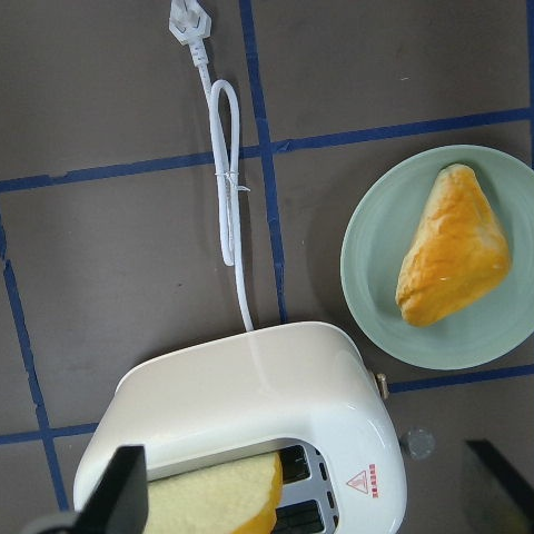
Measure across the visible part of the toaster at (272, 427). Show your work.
Physical span ~ 21.3 cm
Endpoints: (97, 427), (393, 427)
Apparent span = 393 - 97 = 296 px
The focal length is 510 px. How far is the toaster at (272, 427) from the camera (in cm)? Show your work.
Distance from the camera = focal length * physical span / apparent span = 510 * 21.3 / 296 = 36.7 cm
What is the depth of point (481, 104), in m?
0.446
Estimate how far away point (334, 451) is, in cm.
33.2
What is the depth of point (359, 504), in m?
0.340
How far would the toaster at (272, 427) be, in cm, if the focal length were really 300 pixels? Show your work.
Distance from the camera = focal length * physical span / apparent span = 300 * 21.3 / 296 = 21.6 cm
